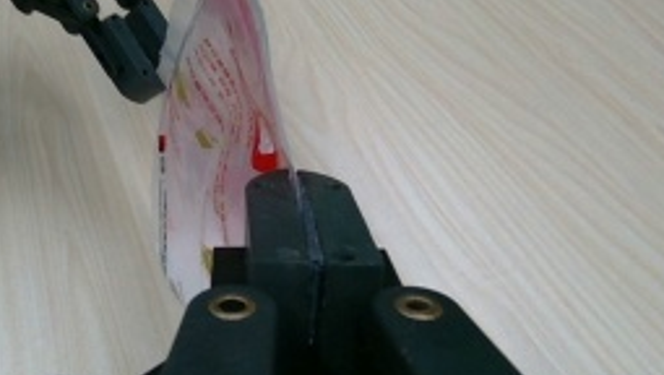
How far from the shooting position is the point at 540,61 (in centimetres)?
41.7

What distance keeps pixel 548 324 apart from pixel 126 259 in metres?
0.23

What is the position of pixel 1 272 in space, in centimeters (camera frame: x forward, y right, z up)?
(29.5, -18.6, -4.8)

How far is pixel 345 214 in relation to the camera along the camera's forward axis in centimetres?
9.5

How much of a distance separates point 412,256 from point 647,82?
216 mm

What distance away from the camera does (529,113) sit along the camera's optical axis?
0.39m

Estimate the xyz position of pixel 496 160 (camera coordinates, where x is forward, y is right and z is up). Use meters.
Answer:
(0.364, 0.098, 0.017)

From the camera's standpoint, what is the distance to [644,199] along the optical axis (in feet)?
1.17

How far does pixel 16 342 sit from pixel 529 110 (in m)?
0.34

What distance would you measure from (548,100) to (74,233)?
0.31m

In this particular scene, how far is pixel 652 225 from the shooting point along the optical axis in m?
0.35

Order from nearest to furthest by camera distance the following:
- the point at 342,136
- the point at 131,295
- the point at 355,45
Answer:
the point at 131,295
the point at 342,136
the point at 355,45

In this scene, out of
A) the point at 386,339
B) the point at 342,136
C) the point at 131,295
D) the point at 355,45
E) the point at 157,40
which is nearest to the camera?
the point at 386,339

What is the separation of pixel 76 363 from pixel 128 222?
84 millimetres

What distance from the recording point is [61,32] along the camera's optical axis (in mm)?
407

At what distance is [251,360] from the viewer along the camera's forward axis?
63 mm

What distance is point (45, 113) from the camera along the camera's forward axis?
0.36 meters

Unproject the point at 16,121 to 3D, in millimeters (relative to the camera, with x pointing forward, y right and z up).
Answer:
(356, -214, 45)

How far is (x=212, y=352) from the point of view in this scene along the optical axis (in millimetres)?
63

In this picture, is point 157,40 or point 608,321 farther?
point 608,321

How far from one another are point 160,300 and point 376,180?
0.475ft

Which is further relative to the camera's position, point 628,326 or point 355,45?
point 355,45

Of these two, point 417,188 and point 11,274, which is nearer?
point 11,274
